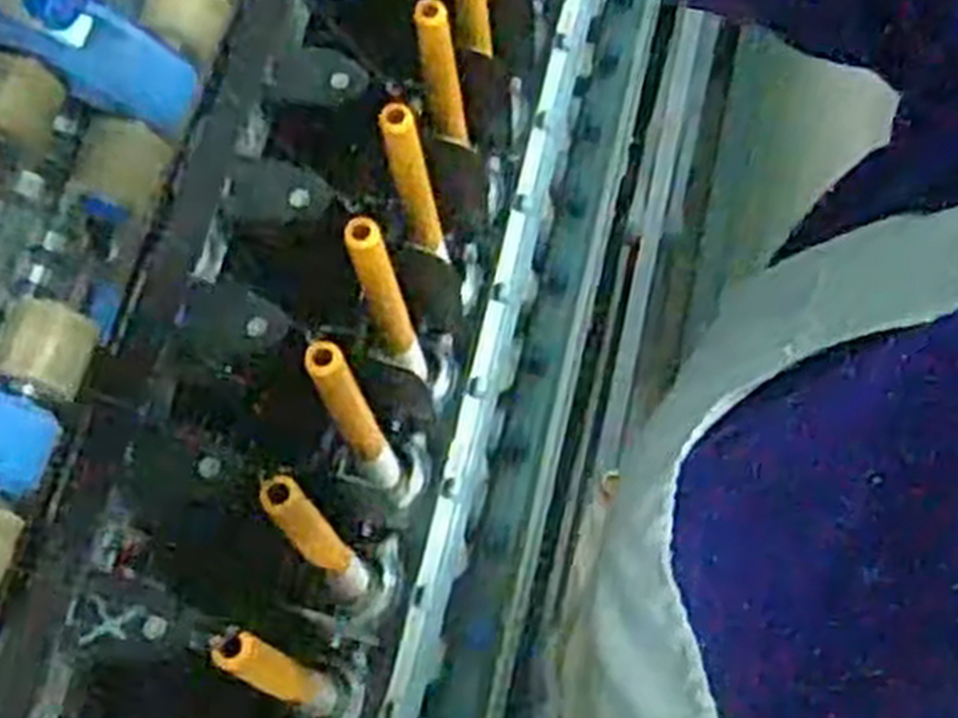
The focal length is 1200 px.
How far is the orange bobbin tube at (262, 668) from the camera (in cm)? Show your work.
Edge pixels: (213, 641), (314, 694)
Real span ≈ 5.7 cm
Span in pixels = sqrt((314 - 213)^2 + (694 - 641)^2) = 114 px
Depth = focal length * real span / span in pixels = 1200 * 5.7 / 114 = 60.0 cm
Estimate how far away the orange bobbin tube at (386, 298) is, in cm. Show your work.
Edge pixels: (360, 216), (415, 374)
Real span ≈ 9.5 cm
Span in pixels = sqrt((415 - 360)^2 + (374 - 216)^2) = 167 px
Depth = focal length * real span / span in pixels = 1200 * 9.5 / 167 = 68.3 cm
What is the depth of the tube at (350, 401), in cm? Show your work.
Edge pixels: (313, 342), (373, 460)
Real span ≈ 7.1 cm
Span in pixels = sqrt((373 - 313)^2 + (460 - 342)^2) = 132 px
Depth = focal length * real span / span in pixels = 1200 * 7.1 / 132 = 64.5 cm
